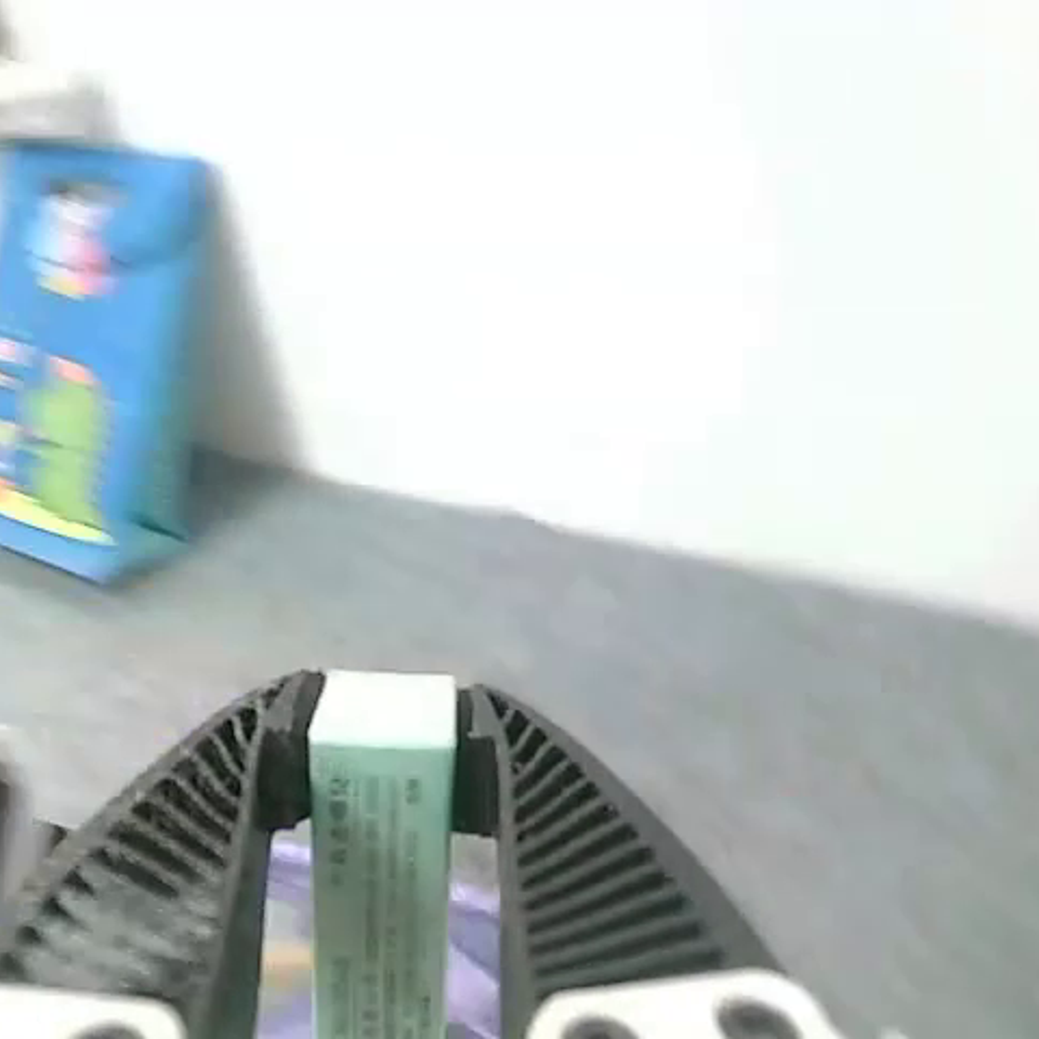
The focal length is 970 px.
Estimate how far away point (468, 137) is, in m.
0.504
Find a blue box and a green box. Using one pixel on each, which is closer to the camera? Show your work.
Blue box: pixel (74, 358), depth ≈ 65.6 cm
Green box: pixel (375, 869), depth ≈ 12.0 cm
Compare the depths: 12.0 < 65.6
Closer: green box
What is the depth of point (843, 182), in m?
0.432
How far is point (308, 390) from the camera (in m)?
0.668
